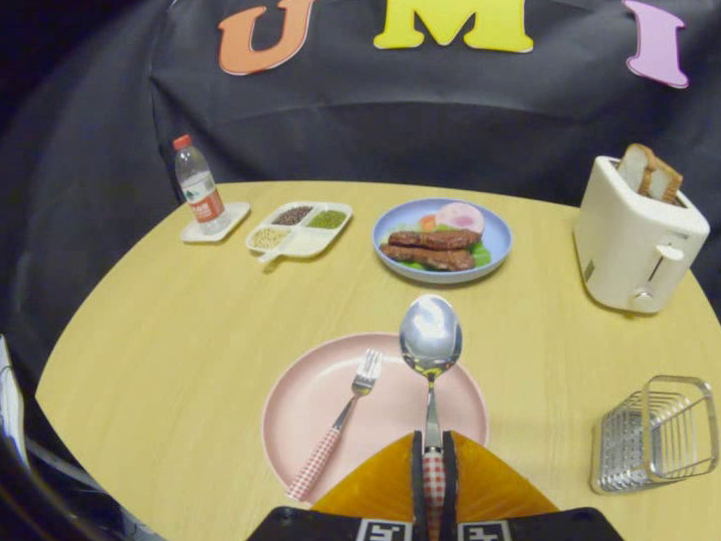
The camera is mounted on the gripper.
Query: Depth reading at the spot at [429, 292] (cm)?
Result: About 39.9 cm.
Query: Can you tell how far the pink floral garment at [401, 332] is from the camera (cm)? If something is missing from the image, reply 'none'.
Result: none
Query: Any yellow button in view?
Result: No.
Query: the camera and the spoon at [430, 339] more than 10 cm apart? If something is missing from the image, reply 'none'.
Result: Yes.
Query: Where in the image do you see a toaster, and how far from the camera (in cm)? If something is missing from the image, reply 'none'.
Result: [636, 236], 24.9 cm
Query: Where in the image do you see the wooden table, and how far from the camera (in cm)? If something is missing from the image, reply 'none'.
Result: [178, 351], 37.2 cm
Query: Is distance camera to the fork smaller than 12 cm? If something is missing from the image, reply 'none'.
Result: No.
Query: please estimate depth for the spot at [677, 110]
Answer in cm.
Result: About 35.1 cm.
